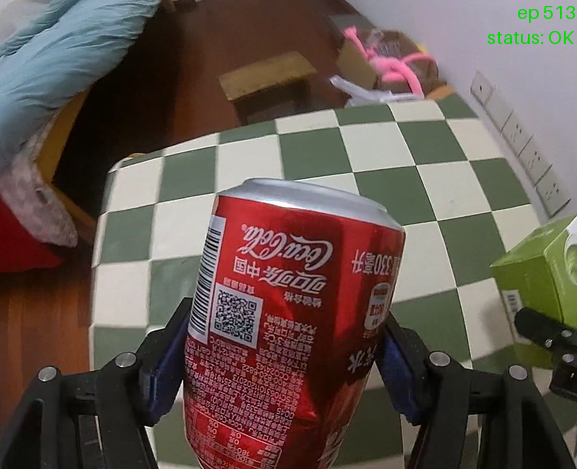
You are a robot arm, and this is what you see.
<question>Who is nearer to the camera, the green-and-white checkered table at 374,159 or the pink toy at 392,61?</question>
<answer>Closer: the green-and-white checkered table</answer>
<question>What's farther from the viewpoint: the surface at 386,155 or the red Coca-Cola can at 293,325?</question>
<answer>The surface at 386,155 lies farther out.</answer>
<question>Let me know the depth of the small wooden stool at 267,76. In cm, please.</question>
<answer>The camera is 75.7 centimeters from the small wooden stool at 267,76.</answer>
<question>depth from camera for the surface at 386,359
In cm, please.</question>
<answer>Looks like 8.8 centimeters.</answer>
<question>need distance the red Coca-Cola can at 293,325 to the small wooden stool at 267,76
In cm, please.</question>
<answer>I'd say 84.1 centimeters.</answer>
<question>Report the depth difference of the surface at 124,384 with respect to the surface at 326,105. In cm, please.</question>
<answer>Around -89.3 centimeters, I think.</answer>
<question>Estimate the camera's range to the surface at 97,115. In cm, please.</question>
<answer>Estimated at 111.7 centimeters.</answer>
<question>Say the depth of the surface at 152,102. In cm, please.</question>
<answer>About 108.8 centimeters.</answer>
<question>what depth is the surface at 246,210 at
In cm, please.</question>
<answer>Its depth is about 7.7 centimeters.</answer>
